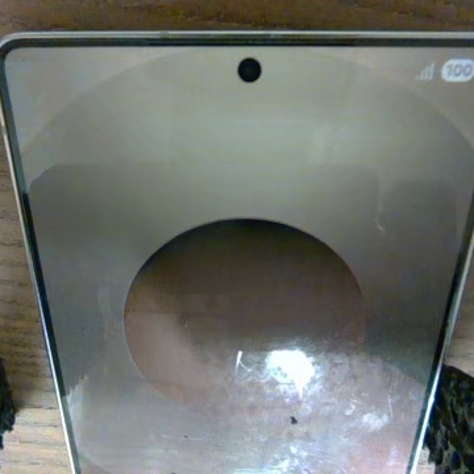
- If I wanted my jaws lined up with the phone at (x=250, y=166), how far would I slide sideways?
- right: 0.2 inches
